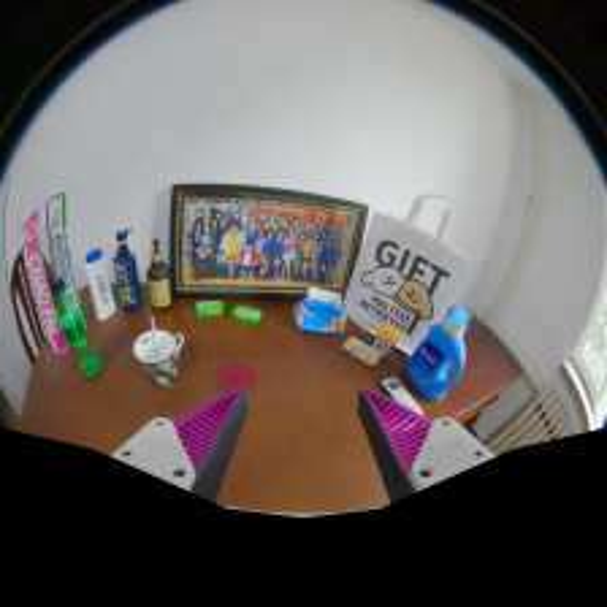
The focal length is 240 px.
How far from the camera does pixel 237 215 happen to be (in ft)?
2.113

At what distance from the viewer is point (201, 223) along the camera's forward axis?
2.038 ft

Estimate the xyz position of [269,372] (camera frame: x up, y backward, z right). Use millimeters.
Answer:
(-161, -529, -79)

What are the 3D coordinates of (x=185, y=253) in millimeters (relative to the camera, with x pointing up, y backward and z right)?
(148, -639, -355)

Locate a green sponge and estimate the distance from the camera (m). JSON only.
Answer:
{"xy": [212, 310], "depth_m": 0.647}

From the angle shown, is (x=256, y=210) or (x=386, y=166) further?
(x=386, y=166)

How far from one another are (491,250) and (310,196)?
1.195 m

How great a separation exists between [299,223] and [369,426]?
669mm

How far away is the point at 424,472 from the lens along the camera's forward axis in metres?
0.061

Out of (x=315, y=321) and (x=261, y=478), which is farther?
(x=315, y=321)

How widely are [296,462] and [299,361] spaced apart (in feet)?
0.855

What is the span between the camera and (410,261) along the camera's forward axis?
1.925 ft

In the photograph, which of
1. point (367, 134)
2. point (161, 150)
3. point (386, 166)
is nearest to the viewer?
point (161, 150)

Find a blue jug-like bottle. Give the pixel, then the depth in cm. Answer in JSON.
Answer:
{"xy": [440, 353], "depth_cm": 49.9}

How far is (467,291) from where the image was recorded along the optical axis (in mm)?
1192

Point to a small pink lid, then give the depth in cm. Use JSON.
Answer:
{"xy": [237, 378], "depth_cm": 49.5}

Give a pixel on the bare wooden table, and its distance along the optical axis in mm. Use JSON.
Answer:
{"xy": [299, 380], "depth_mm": 525}

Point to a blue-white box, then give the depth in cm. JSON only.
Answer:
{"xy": [323, 310], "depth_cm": 66.4}

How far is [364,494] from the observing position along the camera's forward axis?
0.308 metres

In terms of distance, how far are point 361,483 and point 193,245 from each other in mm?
733

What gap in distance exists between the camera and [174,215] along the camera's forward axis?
56.7 cm

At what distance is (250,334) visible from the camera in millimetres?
622

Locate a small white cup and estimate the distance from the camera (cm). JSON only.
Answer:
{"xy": [158, 350], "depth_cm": 43.1}
